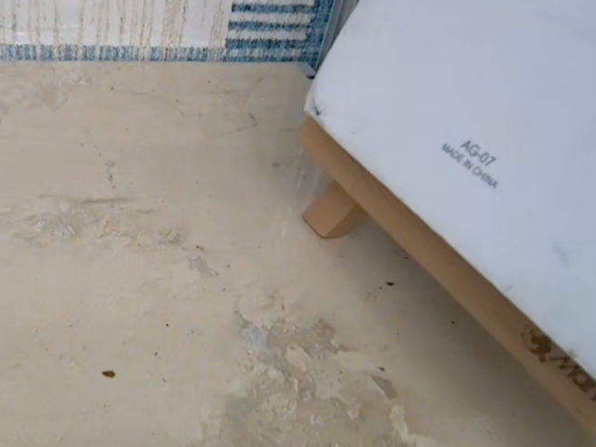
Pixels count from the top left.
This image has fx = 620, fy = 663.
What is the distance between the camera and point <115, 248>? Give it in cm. The z-distance from the camera to point <115, 248> is 28.8 cm.
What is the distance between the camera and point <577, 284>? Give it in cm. The z-distance from the camera to point <577, 284> is 21.8 cm.
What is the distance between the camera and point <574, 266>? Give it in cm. The z-distance from the camera to point <574, 266> is 22.0 cm.
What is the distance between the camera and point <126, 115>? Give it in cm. The z-distance from the camera to point <126, 115> is 38.1 cm.
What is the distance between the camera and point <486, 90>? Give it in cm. The z-distance from the camera to point <486, 90> is 24.9 cm.
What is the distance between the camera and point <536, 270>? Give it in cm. The z-distance from the camera to point <536, 270> is 22.4 cm.
